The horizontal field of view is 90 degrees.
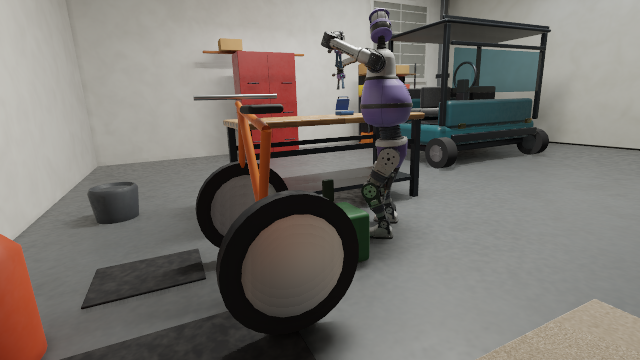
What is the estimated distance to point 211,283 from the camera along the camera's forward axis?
1819mm

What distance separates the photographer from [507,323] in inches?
55.67

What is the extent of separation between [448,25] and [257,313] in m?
4.376

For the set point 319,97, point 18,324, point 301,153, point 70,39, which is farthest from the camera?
point 319,97

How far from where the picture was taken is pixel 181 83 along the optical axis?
244.74 inches

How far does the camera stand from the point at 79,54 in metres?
5.469

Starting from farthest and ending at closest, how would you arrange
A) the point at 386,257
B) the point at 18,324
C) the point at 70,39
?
1. the point at 70,39
2. the point at 386,257
3. the point at 18,324

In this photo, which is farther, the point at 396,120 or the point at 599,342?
the point at 396,120

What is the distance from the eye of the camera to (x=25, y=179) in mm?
2917

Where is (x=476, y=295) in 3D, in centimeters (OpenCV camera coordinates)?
(78.7, 58.1, 162.3)

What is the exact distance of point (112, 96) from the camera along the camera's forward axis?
5782 mm

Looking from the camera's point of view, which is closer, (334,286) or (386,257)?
(334,286)

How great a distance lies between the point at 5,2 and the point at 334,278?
401.0cm

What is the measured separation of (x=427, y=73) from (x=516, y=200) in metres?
6.488

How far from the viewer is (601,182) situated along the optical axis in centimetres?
363.1

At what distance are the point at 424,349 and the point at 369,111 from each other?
145.5cm

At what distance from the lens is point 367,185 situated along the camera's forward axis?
2261 millimetres

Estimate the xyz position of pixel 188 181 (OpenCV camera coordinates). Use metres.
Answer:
(-1.792, 0.020, 4.395)

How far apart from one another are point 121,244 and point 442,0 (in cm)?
910.1

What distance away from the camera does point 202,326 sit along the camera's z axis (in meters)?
1.440

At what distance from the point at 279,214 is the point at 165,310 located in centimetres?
87.2

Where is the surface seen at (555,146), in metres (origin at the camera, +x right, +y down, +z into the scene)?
(4.633, -0.659, 6.346)

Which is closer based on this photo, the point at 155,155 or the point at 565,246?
the point at 565,246
